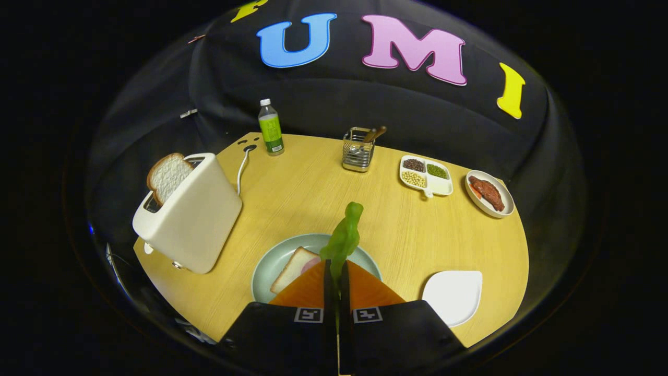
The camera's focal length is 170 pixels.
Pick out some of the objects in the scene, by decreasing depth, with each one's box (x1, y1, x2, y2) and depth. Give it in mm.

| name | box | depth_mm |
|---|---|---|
| green bottle | [258, 99, 284, 156] | 438 |
| metal wire basket | [342, 127, 375, 172] | 434 |
| white divided tray | [399, 155, 454, 197] | 414 |
| light green plate | [252, 233, 382, 303] | 245 |
| bread slice | [270, 246, 319, 294] | 236 |

